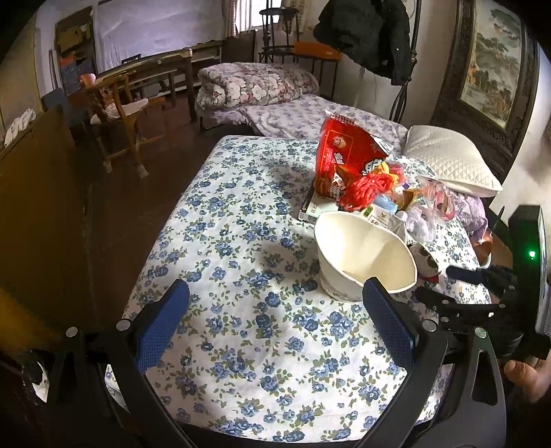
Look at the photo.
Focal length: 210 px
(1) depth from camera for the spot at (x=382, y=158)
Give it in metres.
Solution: It's 0.206 metres away.
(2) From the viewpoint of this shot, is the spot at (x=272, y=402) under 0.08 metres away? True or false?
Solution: false
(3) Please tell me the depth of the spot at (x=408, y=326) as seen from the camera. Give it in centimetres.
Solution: About 6.2 centimetres from the camera.
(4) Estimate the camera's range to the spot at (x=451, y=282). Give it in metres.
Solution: I'd say 0.205 metres.
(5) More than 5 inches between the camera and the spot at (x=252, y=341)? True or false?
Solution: true
